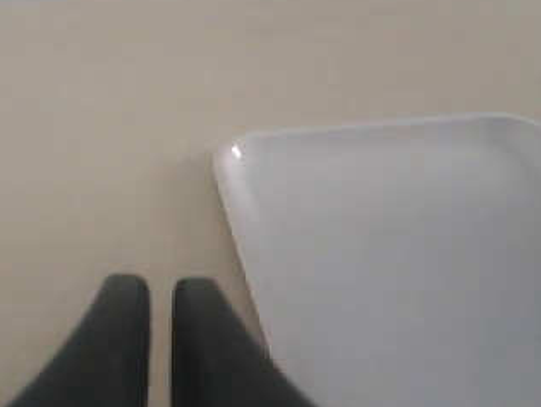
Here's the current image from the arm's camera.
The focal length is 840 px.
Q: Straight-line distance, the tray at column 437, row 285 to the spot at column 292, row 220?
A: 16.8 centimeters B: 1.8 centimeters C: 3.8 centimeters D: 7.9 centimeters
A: D: 7.9 centimeters
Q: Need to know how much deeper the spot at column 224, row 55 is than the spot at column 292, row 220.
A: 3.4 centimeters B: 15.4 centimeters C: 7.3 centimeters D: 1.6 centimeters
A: B: 15.4 centimeters
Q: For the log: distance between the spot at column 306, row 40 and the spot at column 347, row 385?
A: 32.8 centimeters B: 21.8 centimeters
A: A: 32.8 centimeters
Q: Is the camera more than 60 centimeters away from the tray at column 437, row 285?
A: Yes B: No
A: B: No
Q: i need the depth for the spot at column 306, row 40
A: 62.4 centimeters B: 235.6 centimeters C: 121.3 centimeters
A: A: 62.4 centimeters
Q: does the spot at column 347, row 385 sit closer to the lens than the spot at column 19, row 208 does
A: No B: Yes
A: B: Yes
